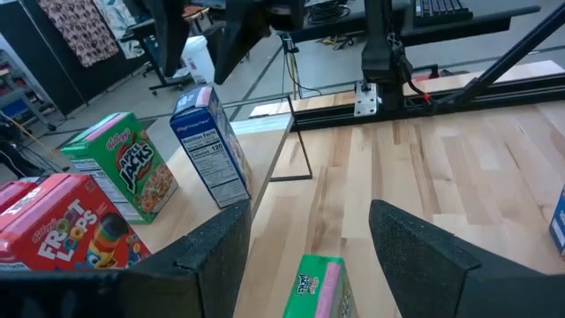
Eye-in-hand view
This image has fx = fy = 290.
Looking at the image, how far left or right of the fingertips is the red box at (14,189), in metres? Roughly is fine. left 0.24
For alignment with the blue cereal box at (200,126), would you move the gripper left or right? left
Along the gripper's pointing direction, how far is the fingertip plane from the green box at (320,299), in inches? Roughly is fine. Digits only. 4
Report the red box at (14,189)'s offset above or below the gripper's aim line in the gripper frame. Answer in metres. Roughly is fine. down 0.05
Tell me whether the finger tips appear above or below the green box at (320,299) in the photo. above
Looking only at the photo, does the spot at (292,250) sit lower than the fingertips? yes
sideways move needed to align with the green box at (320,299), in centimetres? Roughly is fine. right 2
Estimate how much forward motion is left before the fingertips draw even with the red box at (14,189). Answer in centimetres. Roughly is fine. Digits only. 12
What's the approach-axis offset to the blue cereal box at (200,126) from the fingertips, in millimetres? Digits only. 174
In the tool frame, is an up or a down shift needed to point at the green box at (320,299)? down
